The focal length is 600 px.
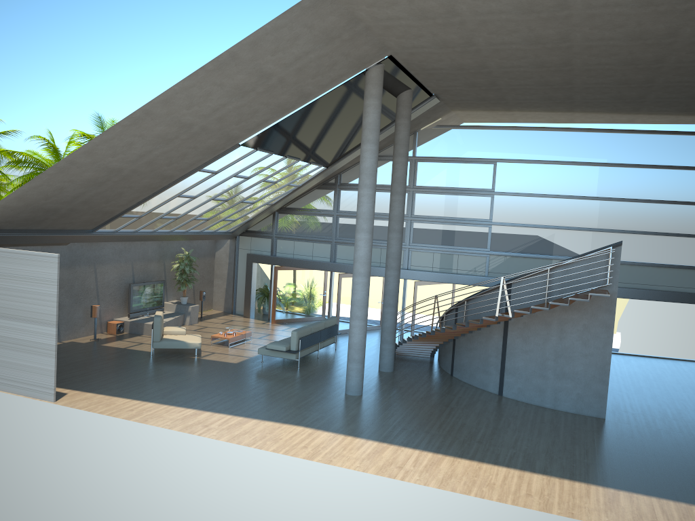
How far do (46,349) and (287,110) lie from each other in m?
6.69

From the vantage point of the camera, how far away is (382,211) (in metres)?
19.0

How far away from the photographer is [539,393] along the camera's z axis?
12.8 metres

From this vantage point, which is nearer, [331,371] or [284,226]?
[331,371]

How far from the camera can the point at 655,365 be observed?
17.7 meters

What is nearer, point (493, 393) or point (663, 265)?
point (493, 393)

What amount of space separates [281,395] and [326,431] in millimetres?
2213

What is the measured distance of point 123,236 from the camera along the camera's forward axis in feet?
53.1

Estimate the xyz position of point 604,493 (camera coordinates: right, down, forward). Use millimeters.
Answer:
(3730, 3385, 8738)

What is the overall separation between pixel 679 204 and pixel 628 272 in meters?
2.30

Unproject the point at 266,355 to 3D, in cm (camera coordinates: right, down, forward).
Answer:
(-214, 251, 1586)

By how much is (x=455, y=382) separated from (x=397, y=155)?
5.64 meters

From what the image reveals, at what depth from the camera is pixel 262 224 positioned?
2122 cm

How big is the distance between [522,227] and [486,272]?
1.69 metres

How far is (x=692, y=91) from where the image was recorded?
13777 millimetres

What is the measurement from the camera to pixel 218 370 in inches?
557

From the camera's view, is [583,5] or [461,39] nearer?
[583,5]

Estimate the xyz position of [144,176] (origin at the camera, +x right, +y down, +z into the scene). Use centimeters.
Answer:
(-442, -183, 1312)

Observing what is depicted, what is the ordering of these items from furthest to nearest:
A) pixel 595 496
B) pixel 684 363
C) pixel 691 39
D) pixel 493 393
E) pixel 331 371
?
pixel 684 363, pixel 331 371, pixel 493 393, pixel 691 39, pixel 595 496

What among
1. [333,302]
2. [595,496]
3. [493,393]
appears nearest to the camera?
[595,496]

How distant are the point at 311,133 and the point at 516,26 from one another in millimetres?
5965

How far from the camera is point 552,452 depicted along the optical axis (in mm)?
10212

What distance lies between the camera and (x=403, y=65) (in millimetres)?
13007
